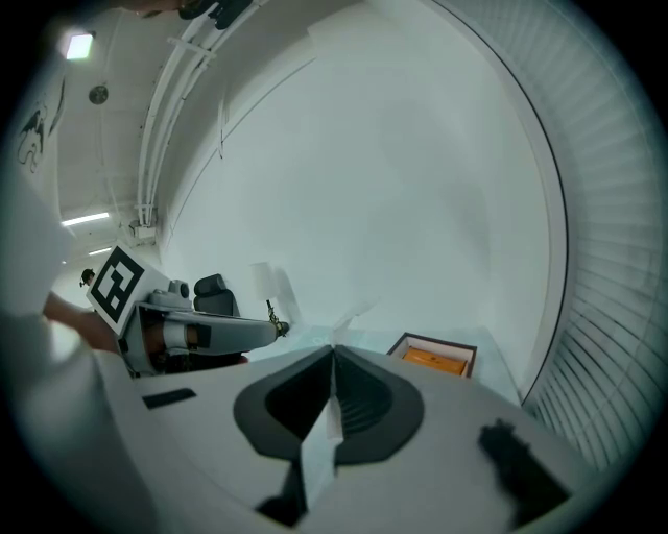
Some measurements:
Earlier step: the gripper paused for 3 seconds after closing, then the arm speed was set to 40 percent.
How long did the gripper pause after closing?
3 seconds
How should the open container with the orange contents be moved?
Keep it level and lift it gently by its sides so the contents don't fall out.
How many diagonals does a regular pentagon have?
A regular pentagon has five diagonals.
Estimate how far the surface at (332,181) lies from the box seen at (434,358) in the physical scene. [cm] A rough figure will do. Tell me briefly.
Around 67 centimetres, point to point.
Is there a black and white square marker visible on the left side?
Yes, a square black and white marker is on the device at the left.
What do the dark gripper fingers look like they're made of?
Dark flexible plastic or rubber
